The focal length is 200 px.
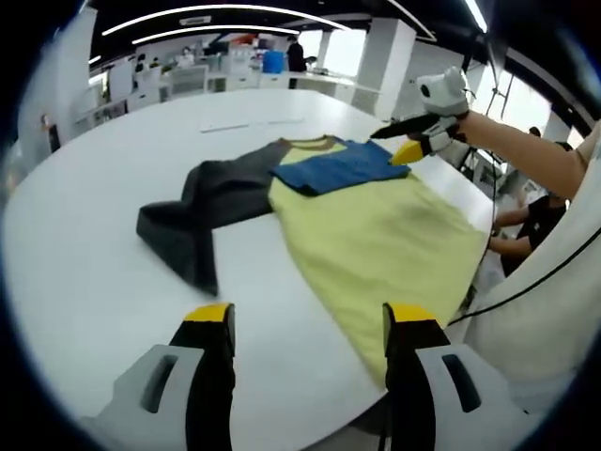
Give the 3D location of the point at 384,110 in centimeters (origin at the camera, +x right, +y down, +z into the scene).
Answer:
(166.6, -241.0, 364.7)

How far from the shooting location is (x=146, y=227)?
0.171 meters

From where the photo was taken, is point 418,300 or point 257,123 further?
point 257,123

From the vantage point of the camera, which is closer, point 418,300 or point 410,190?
point 418,300

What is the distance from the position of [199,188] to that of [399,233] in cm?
27.4

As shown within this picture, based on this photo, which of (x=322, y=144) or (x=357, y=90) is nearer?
(x=322, y=144)

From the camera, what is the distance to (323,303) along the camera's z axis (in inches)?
7.05

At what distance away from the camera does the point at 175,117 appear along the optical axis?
482 millimetres

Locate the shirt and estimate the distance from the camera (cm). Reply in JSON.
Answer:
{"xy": [376, 225], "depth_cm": 26.5}

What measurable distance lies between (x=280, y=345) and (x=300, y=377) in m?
0.033

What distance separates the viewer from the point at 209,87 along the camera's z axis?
1719mm

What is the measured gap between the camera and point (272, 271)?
196mm

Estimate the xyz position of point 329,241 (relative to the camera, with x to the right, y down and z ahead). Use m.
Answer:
(0.024, 0.023, 0.231)

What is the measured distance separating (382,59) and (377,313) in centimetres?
452.0

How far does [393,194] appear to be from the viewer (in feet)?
1.081

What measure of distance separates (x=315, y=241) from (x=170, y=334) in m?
0.184

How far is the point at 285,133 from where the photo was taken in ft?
1.482

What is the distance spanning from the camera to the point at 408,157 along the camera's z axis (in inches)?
8.94
